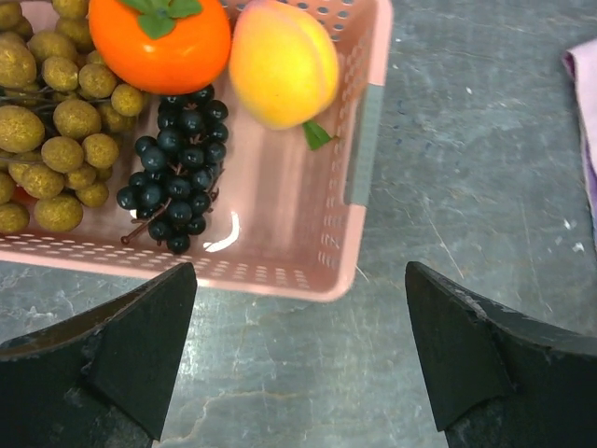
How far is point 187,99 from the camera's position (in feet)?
0.90

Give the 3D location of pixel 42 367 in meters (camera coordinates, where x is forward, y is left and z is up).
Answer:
(0.062, 0.045, -0.025)

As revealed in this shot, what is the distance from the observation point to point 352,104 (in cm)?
26.3

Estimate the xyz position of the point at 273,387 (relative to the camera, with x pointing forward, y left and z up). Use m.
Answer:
(0.314, 0.026, -0.142)

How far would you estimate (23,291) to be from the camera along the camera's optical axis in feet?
0.95

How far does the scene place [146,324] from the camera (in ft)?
0.34

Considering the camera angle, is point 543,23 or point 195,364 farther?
point 543,23

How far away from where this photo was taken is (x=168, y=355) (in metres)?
0.12

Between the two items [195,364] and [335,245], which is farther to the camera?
[195,364]

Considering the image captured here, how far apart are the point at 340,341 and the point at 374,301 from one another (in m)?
0.04

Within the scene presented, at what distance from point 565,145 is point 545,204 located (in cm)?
6.0

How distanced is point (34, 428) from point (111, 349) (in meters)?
0.02

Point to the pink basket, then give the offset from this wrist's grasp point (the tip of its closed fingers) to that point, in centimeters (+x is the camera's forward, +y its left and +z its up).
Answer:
(309, 271), offset (14.3, -0.6, -1.9)

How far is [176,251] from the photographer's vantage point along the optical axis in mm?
279

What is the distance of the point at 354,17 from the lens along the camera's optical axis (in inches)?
10.26

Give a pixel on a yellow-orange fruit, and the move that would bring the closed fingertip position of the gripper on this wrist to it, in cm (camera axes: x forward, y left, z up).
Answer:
(283, 62), offset (8.2, 1.1, 12.2)

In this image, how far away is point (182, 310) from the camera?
0.13 meters

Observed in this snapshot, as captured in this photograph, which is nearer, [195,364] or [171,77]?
[171,77]

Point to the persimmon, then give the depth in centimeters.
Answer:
[159,42], 21.8 centimeters

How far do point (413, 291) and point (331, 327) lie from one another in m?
0.19
